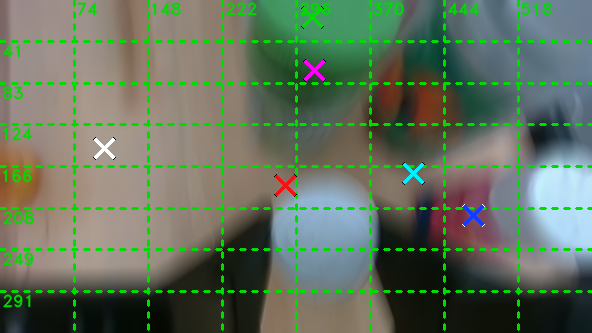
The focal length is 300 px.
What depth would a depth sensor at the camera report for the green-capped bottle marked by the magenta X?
The camera is 9 cm from the green-capped bottle marked by the magenta X.
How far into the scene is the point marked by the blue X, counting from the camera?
13 cm, roughly.
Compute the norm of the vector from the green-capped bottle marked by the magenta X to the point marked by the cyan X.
Around 13 cm, point to point.
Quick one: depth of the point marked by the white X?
21 cm or so.
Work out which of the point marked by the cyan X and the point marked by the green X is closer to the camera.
It's the point marked by the green X.
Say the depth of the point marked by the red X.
The point marked by the red X sits about 17 cm away.
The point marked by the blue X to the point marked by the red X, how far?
Somewhere around 9 cm.
